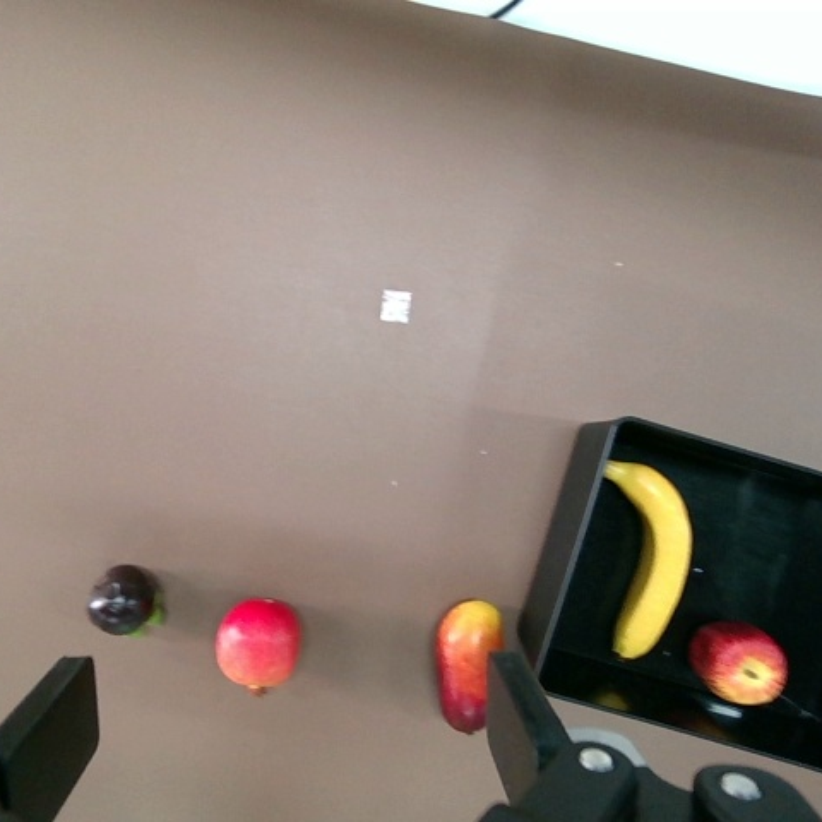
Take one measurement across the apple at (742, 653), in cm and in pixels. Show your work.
Actual size ≈ 7.2 cm
Opposite edges: (721, 697), (756, 627)
Size in the image = √((756 − 721)² + (697 − 627)²) = 78 px
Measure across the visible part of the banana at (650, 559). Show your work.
Actual size ≈ 16.5 cm
Opposite edges: (646, 466), (655, 644)
Size in the image = √((655 − 646)² + (644 − 466)²) = 178 px
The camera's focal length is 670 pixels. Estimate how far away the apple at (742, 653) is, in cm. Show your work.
Distance from the camera = focal length × actual size ÷ size in the image = 670 × 7.2 ÷ 78 = 61.8 cm
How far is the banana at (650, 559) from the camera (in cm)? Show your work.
Distance from the camera = focal length × actual size ÷ size in the image = 670 × 16.5 ÷ 178 = 62.1 cm
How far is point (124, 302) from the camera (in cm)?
62.7
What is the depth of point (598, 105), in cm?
61.6
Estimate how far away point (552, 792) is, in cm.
9.7
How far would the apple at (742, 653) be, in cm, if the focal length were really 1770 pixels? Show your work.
Distance from the camera = focal length × actual size ÷ size in the image = 1770 × 7.2 ÷ 78 = 163.4 cm
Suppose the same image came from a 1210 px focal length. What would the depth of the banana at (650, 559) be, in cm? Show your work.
Distance from the camera = focal length × actual size ÷ size in the image = 1210 × 16.5 ÷ 178 = 112.2 cm
